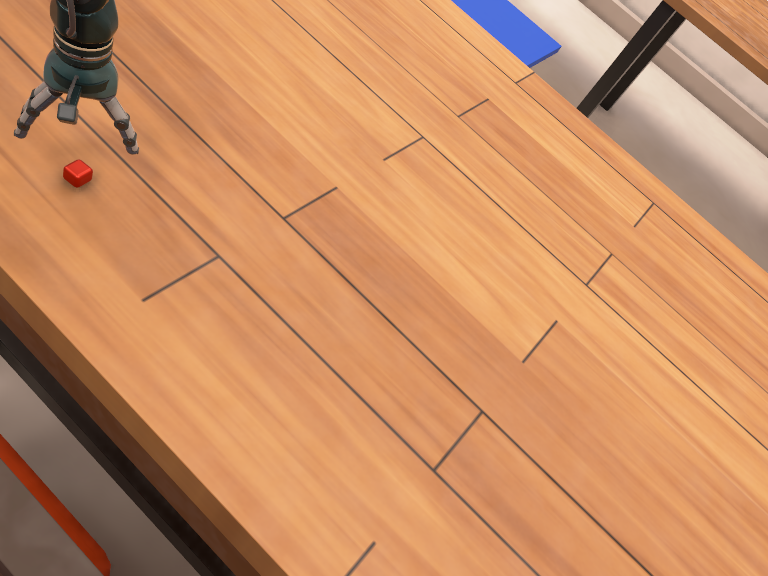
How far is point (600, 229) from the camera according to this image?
4.436 feet

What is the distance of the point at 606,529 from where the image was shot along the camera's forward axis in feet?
3.082

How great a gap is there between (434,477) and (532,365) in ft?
0.910

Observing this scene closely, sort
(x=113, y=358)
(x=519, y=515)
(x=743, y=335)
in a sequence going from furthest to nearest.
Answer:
(x=743, y=335)
(x=519, y=515)
(x=113, y=358)

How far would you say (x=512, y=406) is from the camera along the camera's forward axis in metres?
0.998

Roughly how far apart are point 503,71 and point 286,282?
0.873m

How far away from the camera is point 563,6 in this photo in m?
3.905

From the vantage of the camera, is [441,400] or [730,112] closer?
[441,400]

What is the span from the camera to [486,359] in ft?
3.380

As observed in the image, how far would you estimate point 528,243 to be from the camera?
1233 mm

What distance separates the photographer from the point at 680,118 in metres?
3.678

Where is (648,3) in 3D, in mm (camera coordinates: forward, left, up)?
(3910, -1513, 1627)

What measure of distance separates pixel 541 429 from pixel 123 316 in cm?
59.5

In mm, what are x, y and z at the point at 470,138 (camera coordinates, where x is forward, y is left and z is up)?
(1351, -171, 295)

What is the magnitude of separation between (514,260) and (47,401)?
916 mm

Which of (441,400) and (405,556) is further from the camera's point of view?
(441,400)

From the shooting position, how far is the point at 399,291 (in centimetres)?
103.8

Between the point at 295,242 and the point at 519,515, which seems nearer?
the point at 519,515

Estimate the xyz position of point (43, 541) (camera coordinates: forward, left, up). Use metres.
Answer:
(0.704, 0.351, -0.261)

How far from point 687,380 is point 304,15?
99.9cm

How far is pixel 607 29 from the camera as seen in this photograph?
13.032 feet

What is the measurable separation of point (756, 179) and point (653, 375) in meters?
2.981

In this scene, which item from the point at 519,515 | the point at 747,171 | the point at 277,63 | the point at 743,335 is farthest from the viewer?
the point at 747,171
